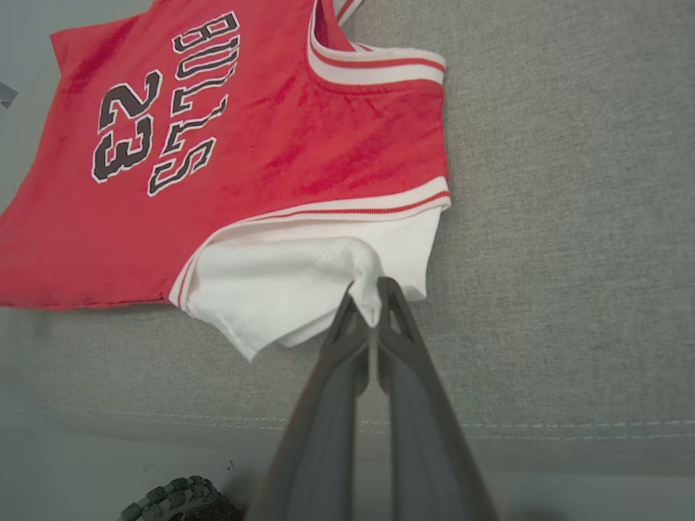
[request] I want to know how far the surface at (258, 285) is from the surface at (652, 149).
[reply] I'd say 17.9 cm.
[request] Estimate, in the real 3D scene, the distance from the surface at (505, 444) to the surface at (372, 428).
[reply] 5.9 cm
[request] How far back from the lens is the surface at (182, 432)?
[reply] It's about 22.3 cm away.
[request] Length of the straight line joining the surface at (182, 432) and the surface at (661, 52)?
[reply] Close to 32.0 cm.
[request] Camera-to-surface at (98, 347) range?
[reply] 26.8 cm or so.
